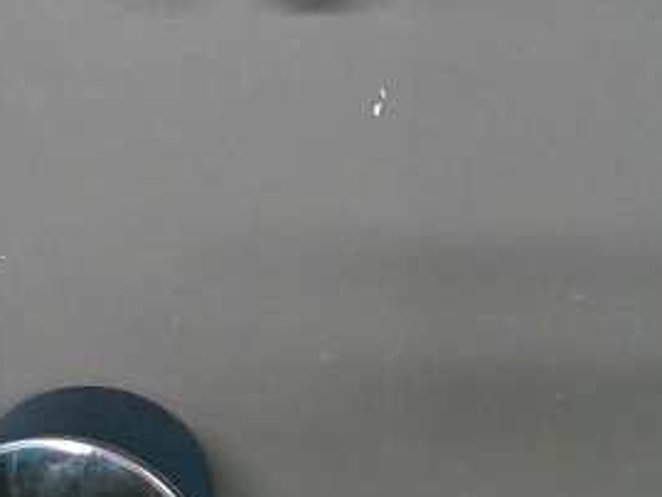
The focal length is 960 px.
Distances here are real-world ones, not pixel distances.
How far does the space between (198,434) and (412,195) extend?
201 millimetres

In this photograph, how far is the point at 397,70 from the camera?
54.2cm

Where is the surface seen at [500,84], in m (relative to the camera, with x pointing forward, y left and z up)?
(0.545, -0.095, 0.092)

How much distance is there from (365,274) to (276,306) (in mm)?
57

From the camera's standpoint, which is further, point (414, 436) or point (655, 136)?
point (414, 436)

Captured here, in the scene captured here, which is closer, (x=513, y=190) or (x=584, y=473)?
(x=513, y=190)

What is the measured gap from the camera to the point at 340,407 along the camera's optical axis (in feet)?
1.953

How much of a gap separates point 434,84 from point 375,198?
0.239ft

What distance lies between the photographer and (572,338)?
0.587 meters

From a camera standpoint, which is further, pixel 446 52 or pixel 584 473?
pixel 584 473

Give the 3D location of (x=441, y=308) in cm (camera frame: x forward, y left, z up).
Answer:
(58.0, -6.6, -3.6)

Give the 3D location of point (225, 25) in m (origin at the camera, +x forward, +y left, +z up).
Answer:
(0.533, 0.060, 0.125)

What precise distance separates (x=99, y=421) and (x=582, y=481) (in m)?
0.303

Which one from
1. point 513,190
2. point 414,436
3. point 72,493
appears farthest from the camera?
point 414,436

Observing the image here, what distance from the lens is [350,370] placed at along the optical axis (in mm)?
589

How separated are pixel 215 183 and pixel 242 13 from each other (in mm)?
98

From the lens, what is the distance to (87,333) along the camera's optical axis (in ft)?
1.899

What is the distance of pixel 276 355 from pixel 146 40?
20.3 centimetres

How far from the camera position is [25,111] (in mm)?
542

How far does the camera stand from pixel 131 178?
1.819 ft

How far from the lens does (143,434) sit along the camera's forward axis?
56.3 centimetres

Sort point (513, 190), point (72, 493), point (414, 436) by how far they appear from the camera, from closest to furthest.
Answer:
point (72, 493)
point (513, 190)
point (414, 436)

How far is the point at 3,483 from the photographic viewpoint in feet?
1.714
